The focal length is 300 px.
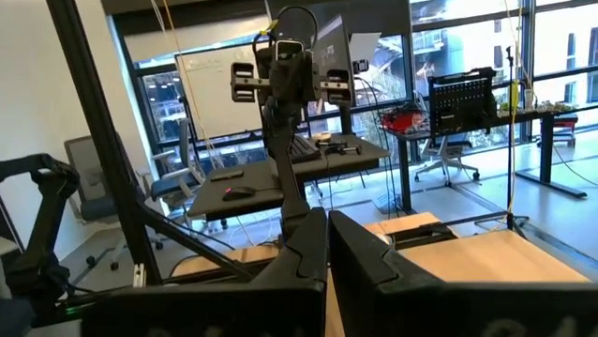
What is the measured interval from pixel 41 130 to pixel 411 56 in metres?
3.775

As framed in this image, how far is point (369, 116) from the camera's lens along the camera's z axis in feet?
11.541

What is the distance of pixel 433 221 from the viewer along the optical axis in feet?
2.776

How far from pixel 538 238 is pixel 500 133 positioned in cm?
155.0

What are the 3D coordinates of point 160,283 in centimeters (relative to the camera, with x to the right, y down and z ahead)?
(-32.8, 27.3, 72.3)

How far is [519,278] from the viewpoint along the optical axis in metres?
0.392

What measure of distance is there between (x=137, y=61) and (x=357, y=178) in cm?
281.9

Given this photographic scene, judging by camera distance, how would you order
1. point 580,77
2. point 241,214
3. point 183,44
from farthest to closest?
point 580,77 → point 183,44 → point 241,214

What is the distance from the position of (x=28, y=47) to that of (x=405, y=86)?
371.4 cm

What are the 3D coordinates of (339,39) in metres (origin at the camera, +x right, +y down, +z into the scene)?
(0.146, -0.459, 1.080)

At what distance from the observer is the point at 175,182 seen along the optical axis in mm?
2857

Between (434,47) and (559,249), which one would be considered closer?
(559,249)

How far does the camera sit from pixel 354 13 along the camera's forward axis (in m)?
3.255

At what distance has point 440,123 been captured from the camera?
2.213 meters

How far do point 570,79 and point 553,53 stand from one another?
40.1cm

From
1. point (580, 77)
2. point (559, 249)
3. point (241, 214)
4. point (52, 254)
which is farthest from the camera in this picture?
point (580, 77)

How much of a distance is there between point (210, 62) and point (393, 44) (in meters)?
2.007

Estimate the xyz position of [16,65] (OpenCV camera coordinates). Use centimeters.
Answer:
(-239.2, -87.3, 259.7)

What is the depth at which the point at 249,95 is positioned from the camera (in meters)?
0.449

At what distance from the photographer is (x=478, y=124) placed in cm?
222.8

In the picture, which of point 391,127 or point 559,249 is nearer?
point 559,249

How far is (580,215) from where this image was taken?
2.226 metres
